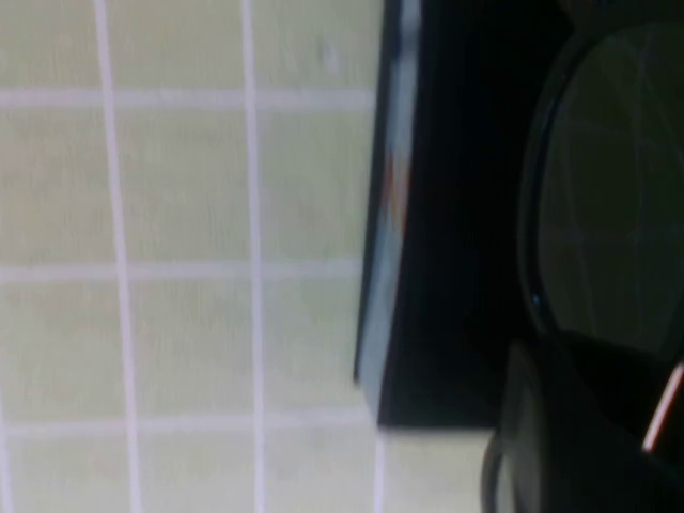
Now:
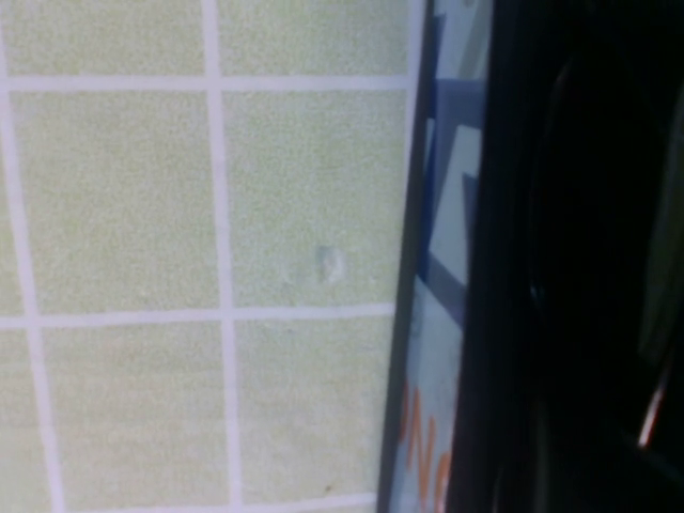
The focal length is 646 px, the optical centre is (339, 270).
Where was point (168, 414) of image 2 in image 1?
[201, 178]
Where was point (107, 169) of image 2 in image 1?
out of view
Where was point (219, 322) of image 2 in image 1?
[242, 102]
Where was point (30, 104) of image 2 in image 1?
out of view
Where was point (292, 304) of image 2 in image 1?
[298, 90]
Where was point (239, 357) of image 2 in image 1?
[257, 133]
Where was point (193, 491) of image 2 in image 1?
[219, 246]
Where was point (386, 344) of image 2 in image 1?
[370, 128]
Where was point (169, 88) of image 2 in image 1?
out of view
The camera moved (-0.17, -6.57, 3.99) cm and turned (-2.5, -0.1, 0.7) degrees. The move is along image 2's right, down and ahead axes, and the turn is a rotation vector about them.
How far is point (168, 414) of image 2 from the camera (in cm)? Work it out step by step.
Same point in image 1: (201, 178)
Lens distortion: small
Corrected for the turn = (201, 178) rotated by (2.5, 0.1, -0.7) degrees = (200, 151)
Parallax in y = 151 − 414 = -263 px
Pixels from centre = 151 − 270 = -119 px
Depth = (focal length × move down − pixels from centre × move ahead) ÷ parallax = (646 × (-6.57) − (-119) × 3.99) ÷ (-263) = (-4244.22 − (-474.81)) ÷ (-263) = -3769.41 ÷ (-263) = 14.3 cm
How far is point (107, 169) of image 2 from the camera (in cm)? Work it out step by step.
Same point in image 1: out of view, so can't triangulate
Estimated depth ≈ 12.9 cm
